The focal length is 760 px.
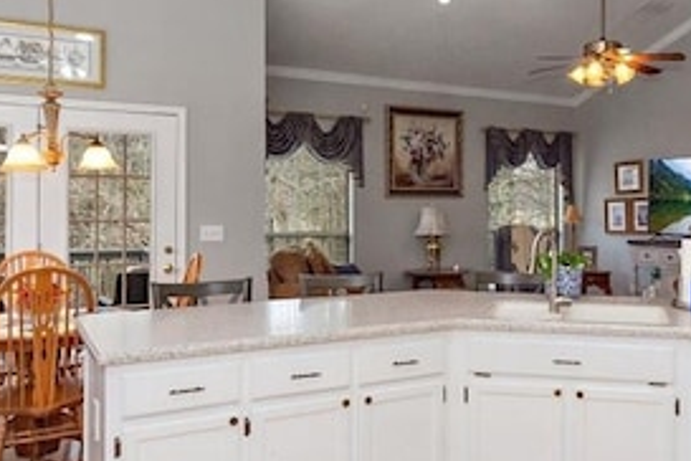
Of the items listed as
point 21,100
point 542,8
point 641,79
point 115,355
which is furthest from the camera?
point 641,79

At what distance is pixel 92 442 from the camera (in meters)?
2.70

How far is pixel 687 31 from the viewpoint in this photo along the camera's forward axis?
25.1ft

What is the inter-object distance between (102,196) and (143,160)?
1.20 feet

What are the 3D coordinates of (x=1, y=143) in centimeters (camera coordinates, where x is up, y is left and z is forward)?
(58, 219, 541)

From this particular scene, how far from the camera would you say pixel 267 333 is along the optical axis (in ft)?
8.82

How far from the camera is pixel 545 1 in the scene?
6.75 metres

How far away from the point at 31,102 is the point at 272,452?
3.69m

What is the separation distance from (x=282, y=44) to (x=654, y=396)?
5.55m

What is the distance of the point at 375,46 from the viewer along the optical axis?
24.4 ft

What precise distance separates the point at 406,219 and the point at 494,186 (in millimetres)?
1250

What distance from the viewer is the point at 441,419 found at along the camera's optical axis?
292 cm

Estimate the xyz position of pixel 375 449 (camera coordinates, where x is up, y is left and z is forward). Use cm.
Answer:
(-78, -13, 280)

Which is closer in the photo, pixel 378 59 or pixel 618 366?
pixel 618 366

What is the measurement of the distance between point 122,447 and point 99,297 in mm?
3384

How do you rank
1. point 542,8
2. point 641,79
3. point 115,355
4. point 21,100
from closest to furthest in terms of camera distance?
point 115,355 → point 21,100 → point 542,8 → point 641,79

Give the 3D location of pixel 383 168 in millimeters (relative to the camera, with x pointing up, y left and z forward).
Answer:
(683, -453, 8340)

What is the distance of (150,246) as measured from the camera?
579cm

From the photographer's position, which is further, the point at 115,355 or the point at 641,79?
the point at 641,79

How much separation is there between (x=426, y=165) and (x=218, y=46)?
325 centimetres

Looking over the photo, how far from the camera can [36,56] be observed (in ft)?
17.8

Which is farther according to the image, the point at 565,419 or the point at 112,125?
the point at 112,125

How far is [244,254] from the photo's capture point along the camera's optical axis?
6.02m
